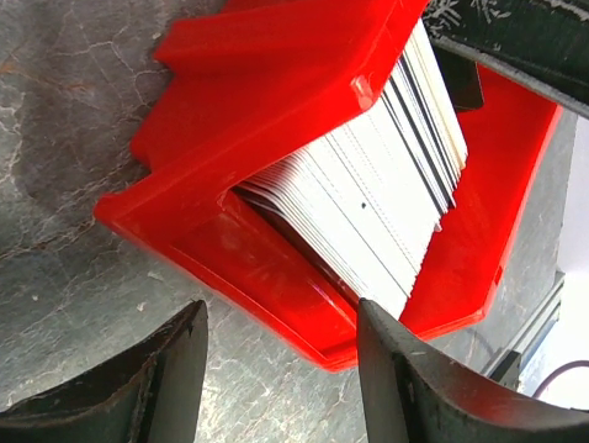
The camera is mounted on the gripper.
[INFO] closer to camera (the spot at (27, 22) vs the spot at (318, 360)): spot at (27, 22)
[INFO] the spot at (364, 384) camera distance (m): 0.131
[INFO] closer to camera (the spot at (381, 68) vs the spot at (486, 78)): spot at (381, 68)
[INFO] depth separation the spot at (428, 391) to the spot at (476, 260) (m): 0.099
